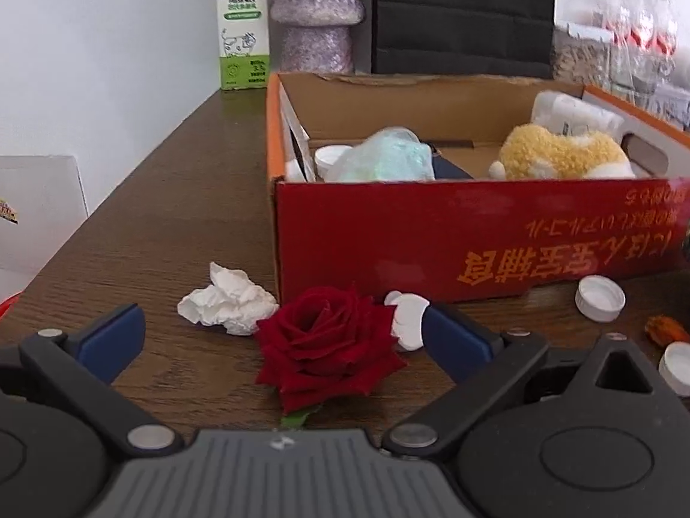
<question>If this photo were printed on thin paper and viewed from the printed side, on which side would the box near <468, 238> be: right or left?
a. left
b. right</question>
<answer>b. right</answer>
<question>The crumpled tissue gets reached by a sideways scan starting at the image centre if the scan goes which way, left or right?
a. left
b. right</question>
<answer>a. left</answer>
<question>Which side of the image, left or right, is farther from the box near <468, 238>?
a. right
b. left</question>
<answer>b. left</answer>
